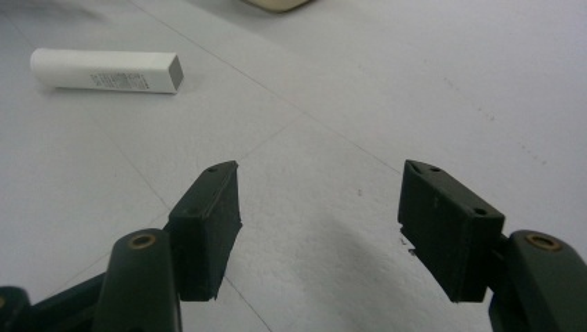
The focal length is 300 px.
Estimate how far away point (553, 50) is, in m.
0.216
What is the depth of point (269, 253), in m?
0.127
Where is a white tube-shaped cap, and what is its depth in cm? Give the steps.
Pixel: (104, 69)
Edges: (30, 66), (182, 74)
Span in the image = √((182 - 30)² + (74 - 66)²) = 152 px
True span ≈ 9.1 cm
Distance = focal length · true span / span in the image = 300 · 9.1 / 152 = 18.0 cm
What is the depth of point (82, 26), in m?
0.255
